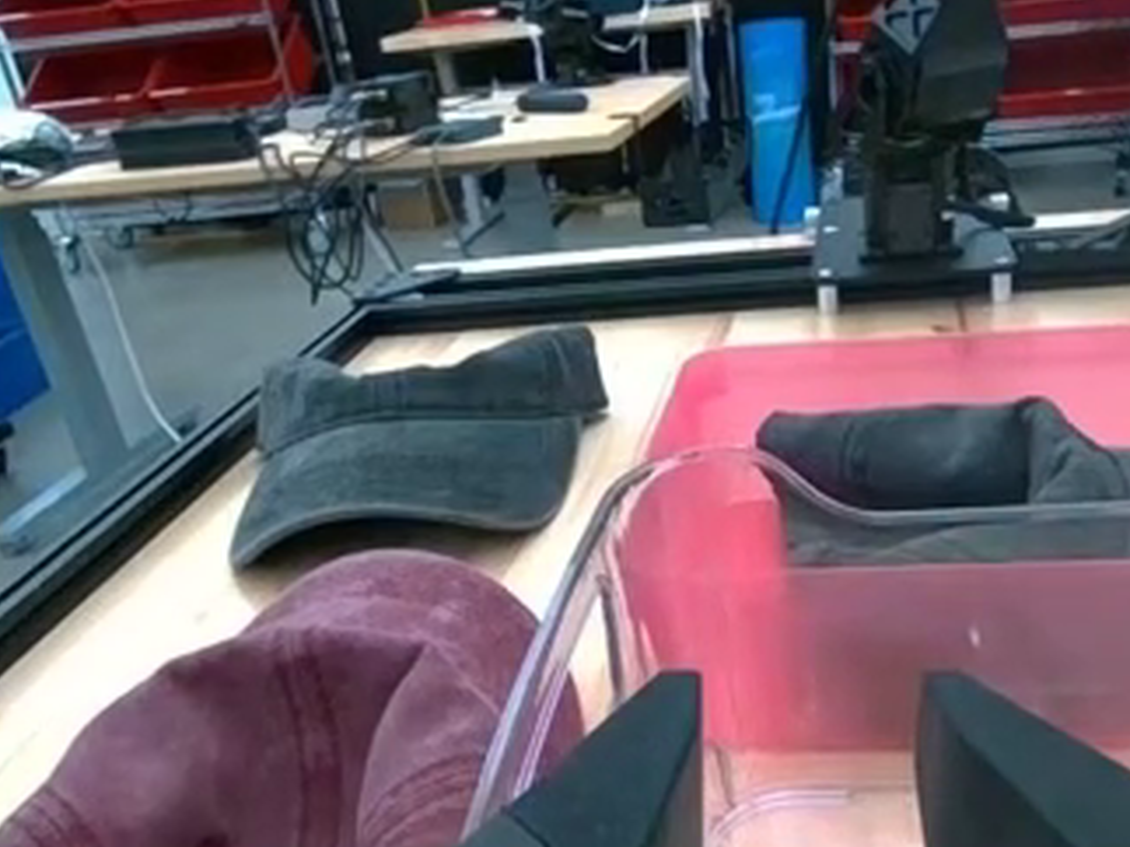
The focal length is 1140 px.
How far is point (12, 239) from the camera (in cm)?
227.7
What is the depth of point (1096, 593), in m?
0.308
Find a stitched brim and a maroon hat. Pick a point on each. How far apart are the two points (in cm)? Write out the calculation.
Stitched brim: pixel (474, 474), depth ~ 49.8 cm
Maroon hat: pixel (250, 806), depth ~ 30.2 cm
Difference across the image ~ 10.1 cm
Depth difference = 49.8 - 30.2 = 19.6 cm
Total distance = sqrt(difference across the image**2 + depth difference**2) = sqrt(10.1**2 + 19.6**2) = 22.0 cm
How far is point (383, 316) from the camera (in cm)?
77.8
